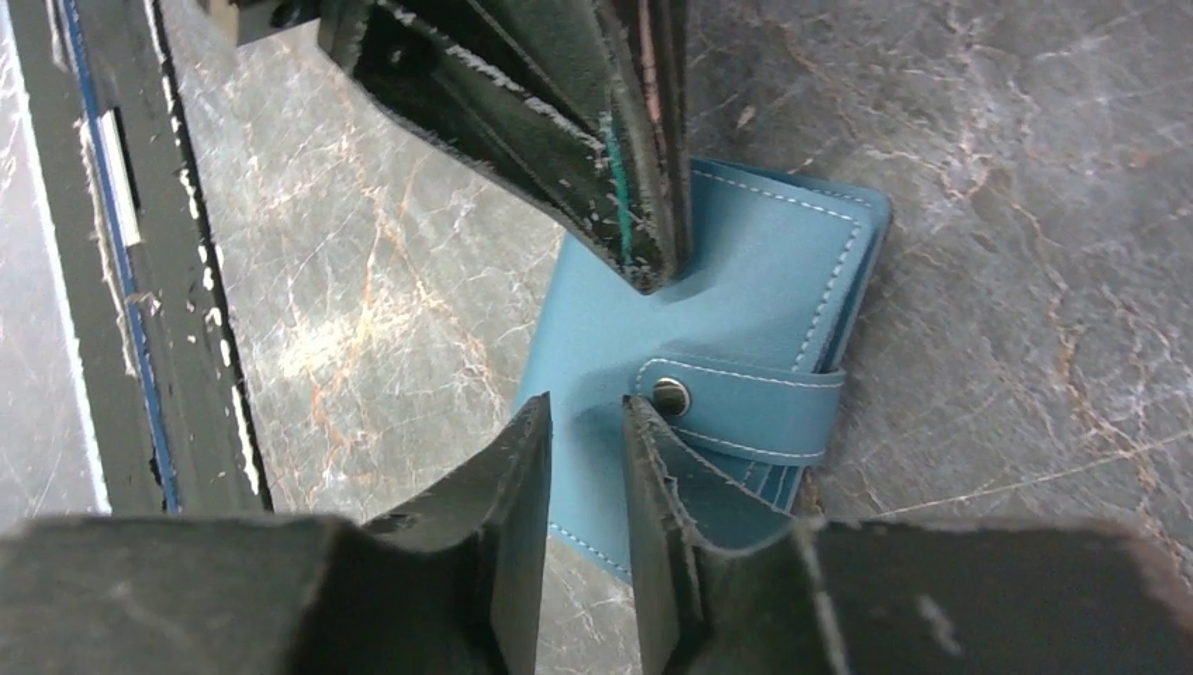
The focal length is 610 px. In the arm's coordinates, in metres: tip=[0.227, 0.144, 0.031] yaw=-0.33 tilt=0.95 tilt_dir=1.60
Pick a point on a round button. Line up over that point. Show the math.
Round button: pixel (673, 400)
Going straight down, the gripper lands at: (599, 404)
Error right in the image: about 0.021 m
Error up in the image: about 0.003 m
Image right, in the arm's axes = (cos(yaw), sin(yaw)) = (cos(-0.33), sin(-0.33)) = (0.946, -0.324)
Image up, in the arm's axes = (-sin(yaw), cos(yaw)) = (0.324, 0.946)
Move = error right * image right + error up * image up = 0.021 * (0.946, -0.324) + 0.003 * (0.324, 0.946) = (0.021, -0.004) m
Target = tip + move = (0.227, 0.144) + (0.021, -0.004) = (0.248, 0.140) m
Length of the move = sqrt(0.021^2 + (-0.004)^2) = 0.021 m
Lined up before moving (within 0.02 m)? 0.021 >= 0.02, so no
